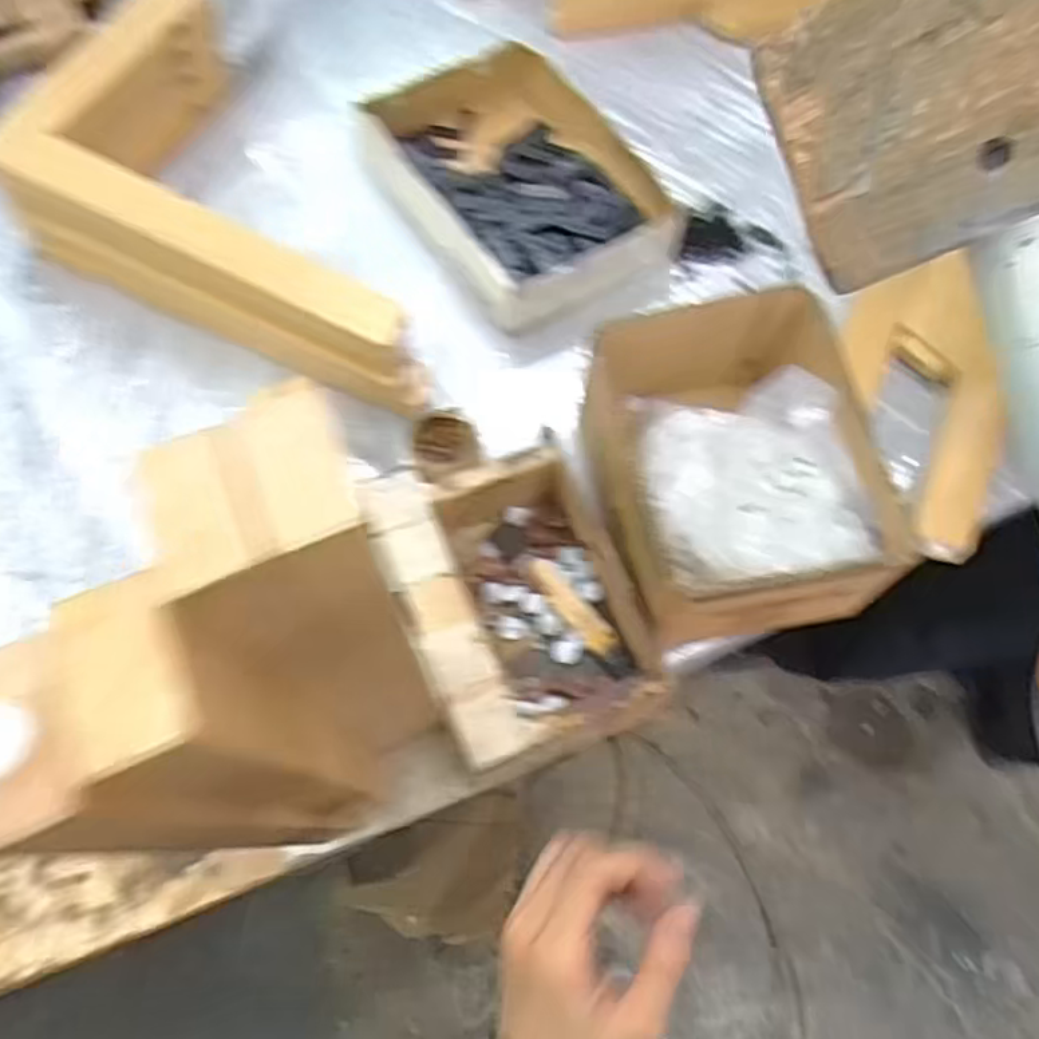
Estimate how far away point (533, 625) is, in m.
0.62
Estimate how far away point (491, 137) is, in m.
0.88
